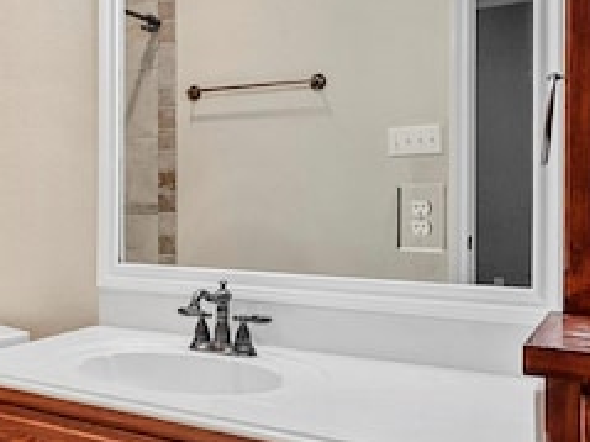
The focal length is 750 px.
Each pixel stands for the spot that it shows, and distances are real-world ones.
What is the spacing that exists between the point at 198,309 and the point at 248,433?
51cm

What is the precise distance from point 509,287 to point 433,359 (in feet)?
0.62

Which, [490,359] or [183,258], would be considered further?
[183,258]

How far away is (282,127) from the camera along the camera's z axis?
1662 mm

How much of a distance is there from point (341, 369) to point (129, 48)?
891mm

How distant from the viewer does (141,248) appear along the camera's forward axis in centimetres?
178

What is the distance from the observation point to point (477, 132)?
1.50 m

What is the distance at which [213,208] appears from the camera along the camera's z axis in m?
1.72

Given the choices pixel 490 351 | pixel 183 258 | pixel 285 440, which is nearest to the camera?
pixel 285 440

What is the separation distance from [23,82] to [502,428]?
4.66 ft

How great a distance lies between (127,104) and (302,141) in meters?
0.45

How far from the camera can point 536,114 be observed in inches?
57.0

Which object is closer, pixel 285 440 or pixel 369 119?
pixel 285 440

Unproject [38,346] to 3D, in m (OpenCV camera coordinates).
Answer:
(-0.53, 0.26, 1.50)

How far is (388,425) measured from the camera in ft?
3.65

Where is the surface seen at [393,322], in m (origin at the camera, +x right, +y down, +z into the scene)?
(0.17, 0.19, 1.54)

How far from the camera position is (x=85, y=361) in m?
1.44

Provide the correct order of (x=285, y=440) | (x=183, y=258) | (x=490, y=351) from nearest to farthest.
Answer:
(x=285, y=440)
(x=490, y=351)
(x=183, y=258)

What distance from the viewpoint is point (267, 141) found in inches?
66.2

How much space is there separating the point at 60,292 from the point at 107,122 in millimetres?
469

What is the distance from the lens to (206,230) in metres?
1.73

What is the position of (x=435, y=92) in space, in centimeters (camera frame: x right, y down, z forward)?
(25, -25, 153)

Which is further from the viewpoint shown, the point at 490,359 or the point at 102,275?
the point at 102,275
